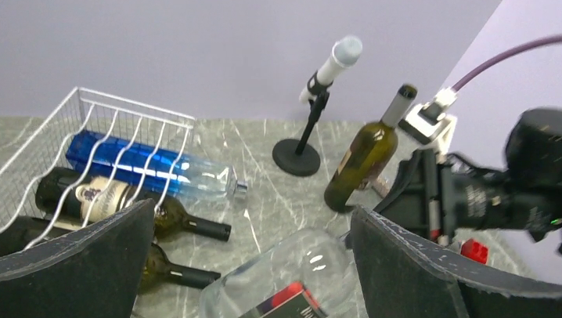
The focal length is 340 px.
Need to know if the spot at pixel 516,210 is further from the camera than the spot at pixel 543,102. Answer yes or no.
No
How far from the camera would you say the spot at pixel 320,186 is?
0.759 metres
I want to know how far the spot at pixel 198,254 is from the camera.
0.556 metres
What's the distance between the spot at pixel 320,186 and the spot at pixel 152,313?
0.430 metres
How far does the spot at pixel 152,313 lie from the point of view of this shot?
0.469 metres
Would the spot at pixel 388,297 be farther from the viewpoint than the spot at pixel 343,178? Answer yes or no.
No
